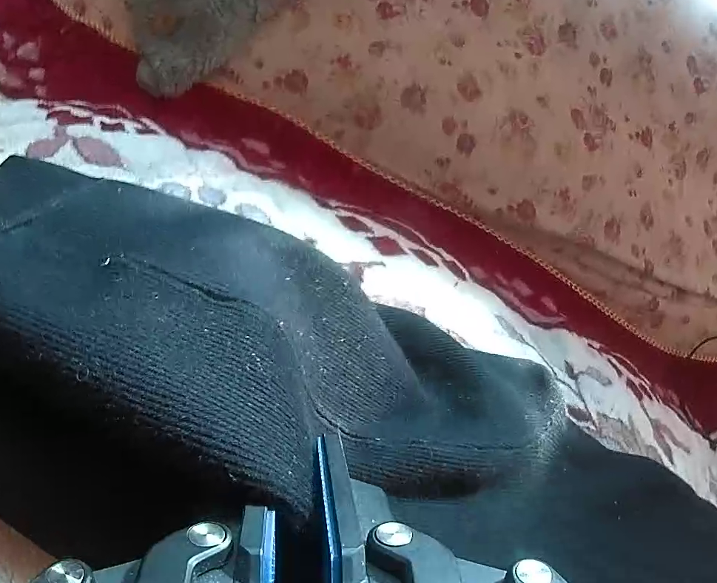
Prompt: Tell me how far into the scene pixel (320, 342) sits, measured from the camera. In inches, please. Leave out the unit.
Response: 6

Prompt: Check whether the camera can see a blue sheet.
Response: no

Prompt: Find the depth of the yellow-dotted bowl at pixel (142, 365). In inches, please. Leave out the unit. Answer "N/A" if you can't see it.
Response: N/A

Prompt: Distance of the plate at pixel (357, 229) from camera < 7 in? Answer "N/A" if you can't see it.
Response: N/A

Prompt: Which is the more faraway one, pixel (330, 128) or the black ribbed knit pants at pixel (166, 330)? Answer "N/A" if you can't see it.
Response: pixel (330, 128)

